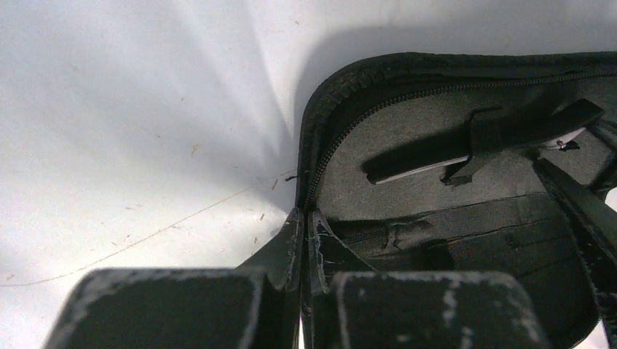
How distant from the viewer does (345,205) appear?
151 mm

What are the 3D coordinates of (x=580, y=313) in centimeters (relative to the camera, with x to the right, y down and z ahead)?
(17.6, 9.0, 20.2)

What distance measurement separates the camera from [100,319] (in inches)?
1.21

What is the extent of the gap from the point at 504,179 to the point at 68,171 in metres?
0.20

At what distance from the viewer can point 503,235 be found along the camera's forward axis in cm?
19.2

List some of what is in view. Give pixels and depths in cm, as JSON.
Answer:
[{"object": "case", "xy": [436, 138], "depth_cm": 14.1}]

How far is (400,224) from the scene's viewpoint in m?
0.17

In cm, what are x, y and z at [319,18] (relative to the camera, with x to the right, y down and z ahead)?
(0.3, -5.2, 10.4)

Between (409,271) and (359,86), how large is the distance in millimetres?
117

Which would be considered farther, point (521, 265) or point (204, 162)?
point (521, 265)

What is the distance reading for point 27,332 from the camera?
0.486ft

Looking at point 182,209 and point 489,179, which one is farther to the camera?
point 489,179

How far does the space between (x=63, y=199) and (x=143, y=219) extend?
0.093ft

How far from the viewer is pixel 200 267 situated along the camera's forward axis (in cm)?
15.6

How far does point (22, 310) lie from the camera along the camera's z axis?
0.14 meters

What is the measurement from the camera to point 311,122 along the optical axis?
0.401 ft

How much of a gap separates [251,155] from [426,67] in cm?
7.7

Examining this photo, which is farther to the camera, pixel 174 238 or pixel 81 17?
pixel 174 238
